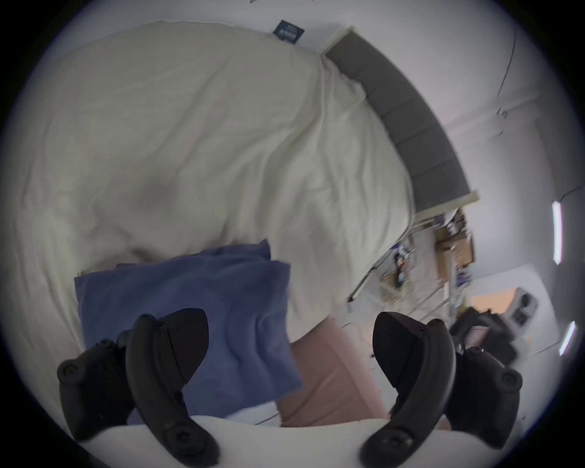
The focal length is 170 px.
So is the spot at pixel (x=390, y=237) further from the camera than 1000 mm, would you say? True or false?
false
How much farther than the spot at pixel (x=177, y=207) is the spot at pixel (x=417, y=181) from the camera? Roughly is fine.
approximately 461 mm
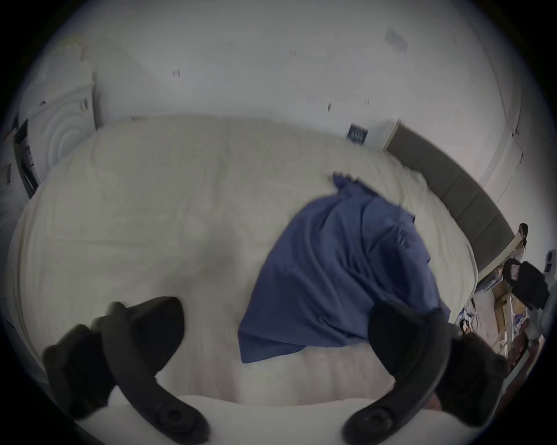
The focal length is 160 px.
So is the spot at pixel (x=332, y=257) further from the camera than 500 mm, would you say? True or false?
false
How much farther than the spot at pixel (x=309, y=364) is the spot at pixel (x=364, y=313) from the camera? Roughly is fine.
approximately 51 mm
